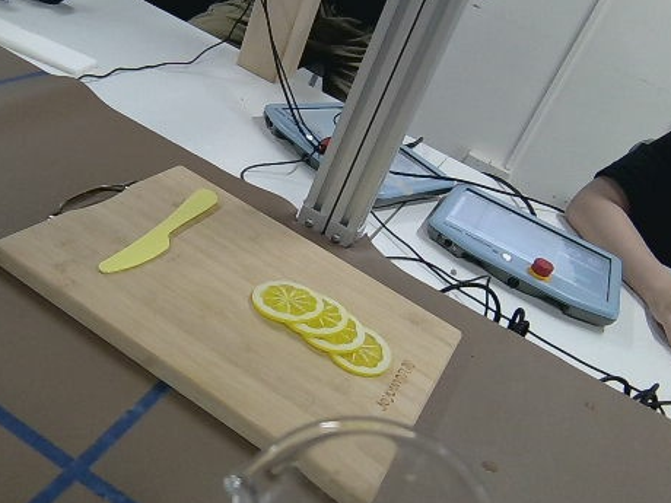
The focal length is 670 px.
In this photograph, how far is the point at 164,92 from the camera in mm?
1120

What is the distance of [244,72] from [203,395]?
100.1cm

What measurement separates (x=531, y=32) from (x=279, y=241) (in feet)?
6.62

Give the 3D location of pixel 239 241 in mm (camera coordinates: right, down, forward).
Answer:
(-87, -9, 610)

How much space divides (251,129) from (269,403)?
0.74 meters

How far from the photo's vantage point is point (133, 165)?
68.7cm

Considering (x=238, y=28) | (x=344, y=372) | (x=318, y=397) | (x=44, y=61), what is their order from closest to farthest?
(x=318, y=397)
(x=344, y=372)
(x=44, y=61)
(x=238, y=28)

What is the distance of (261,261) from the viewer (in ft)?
1.96

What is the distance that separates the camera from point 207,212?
62.8cm

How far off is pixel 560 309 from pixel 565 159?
164.8cm

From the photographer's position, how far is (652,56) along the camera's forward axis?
226.2cm

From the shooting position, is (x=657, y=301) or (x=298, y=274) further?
(x=657, y=301)

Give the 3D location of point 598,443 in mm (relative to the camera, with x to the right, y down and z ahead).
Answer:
(225, 165, 592)

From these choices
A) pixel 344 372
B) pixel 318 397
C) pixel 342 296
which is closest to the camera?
pixel 318 397

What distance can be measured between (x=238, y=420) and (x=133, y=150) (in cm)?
37.7

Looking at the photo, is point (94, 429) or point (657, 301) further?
point (657, 301)

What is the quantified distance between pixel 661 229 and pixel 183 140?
0.89 m

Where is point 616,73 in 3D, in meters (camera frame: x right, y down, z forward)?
(0.942, -0.599, 2.321)

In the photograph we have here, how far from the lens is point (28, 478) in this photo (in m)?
0.37

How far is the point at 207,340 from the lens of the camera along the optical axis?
0.49m

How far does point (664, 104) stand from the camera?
7.571 feet

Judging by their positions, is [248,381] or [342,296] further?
[342,296]

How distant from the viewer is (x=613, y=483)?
557mm
